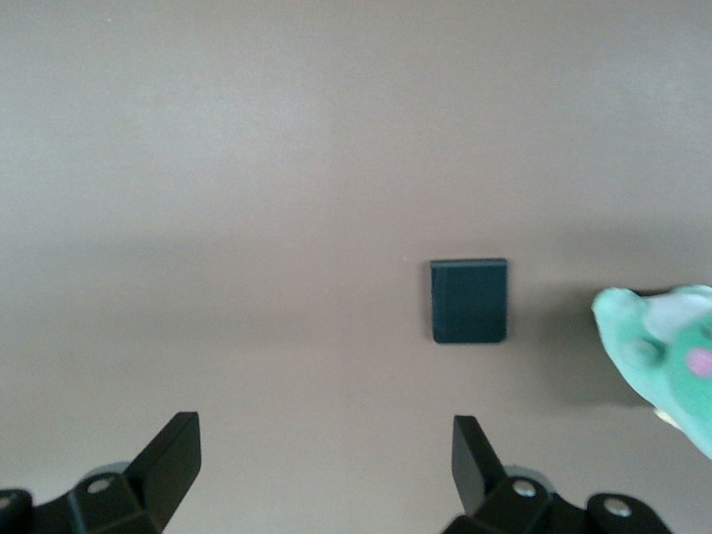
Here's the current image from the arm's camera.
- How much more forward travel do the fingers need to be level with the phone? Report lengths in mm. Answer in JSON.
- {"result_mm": 257}
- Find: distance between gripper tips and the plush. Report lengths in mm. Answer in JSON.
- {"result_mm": 266}
